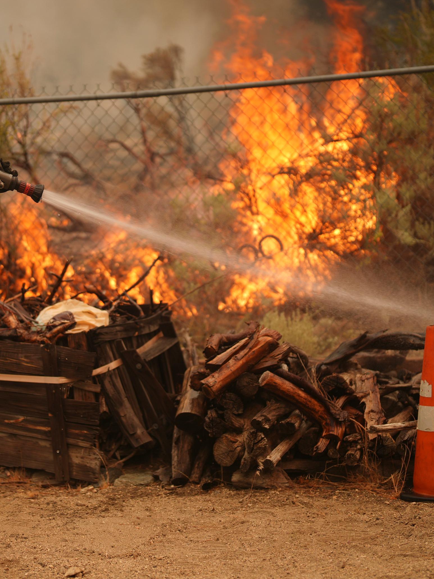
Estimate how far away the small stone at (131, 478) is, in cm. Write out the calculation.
Edges: (114, 481), (153, 478)
True size ≈ 26.8 cm
Size in pixels = √((153 - 114)² + (481 - 478)²) = 39 px
Focal length ≈ 690 px
Depth = focal length · true size / size in pixels = 690 · 26.8 / 39 = 474.2 cm
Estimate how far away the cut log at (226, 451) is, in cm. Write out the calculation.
Edges: (229, 432), (229, 466)
True size ≈ 22.1 cm
Size in pixels = 466 - 432 = 34 px
Depth = focal length · true size / size in pixels = 690 · 22.1 / 34 = 448.5 cm
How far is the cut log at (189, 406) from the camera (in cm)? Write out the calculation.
Edges: (198, 391), (185, 430)
True size ≈ 27.7 cm
Size in pixels = √((198 - 185)² + (430 - 391)²) = 41 px
Depth = focal length · true size / size in pixels = 690 · 27.7 / 41 = 466.2 cm
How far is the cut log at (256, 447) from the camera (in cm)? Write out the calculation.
Edges: (251, 427), (245, 472)
True size ≈ 28.7 cm
Size in pixels = √((251 - 245)² + (472 - 427)²) = 45 px
Depth = focal length · true size / size in pixels = 690 · 28.7 / 45 = 440.1 cm
